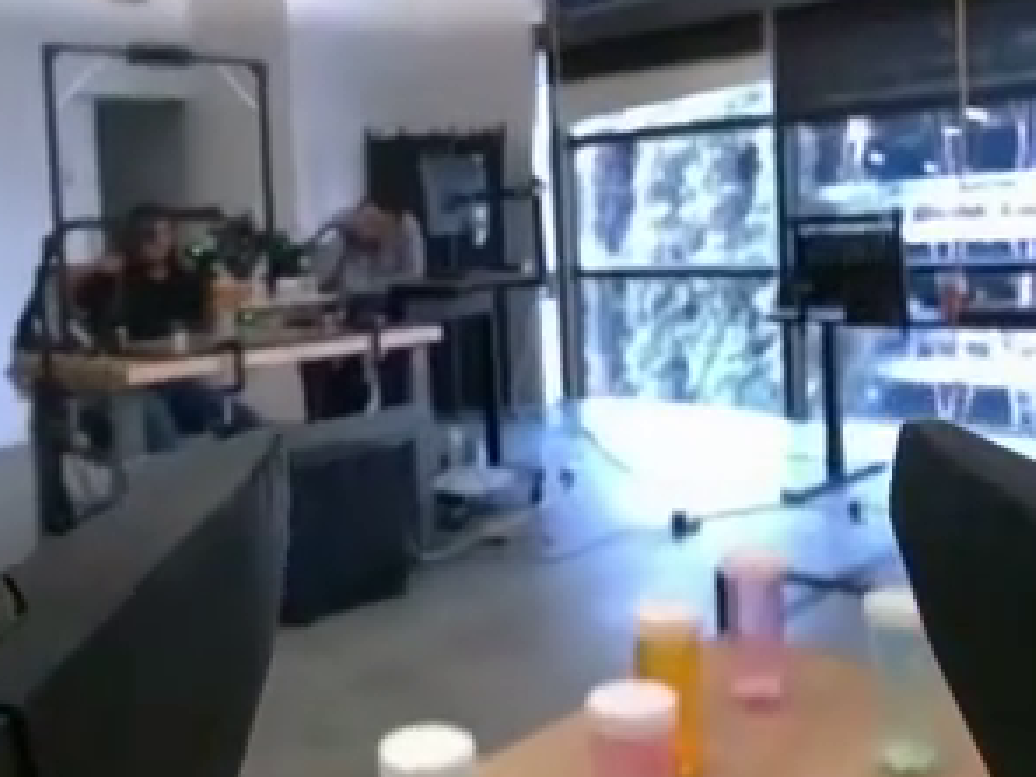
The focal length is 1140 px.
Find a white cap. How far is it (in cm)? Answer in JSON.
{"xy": [631, 705], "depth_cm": 33.7}
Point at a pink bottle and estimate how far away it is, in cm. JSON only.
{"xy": [757, 568], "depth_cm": 47.9}
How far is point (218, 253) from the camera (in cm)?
362.4
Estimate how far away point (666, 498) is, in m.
4.369
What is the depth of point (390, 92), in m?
5.201
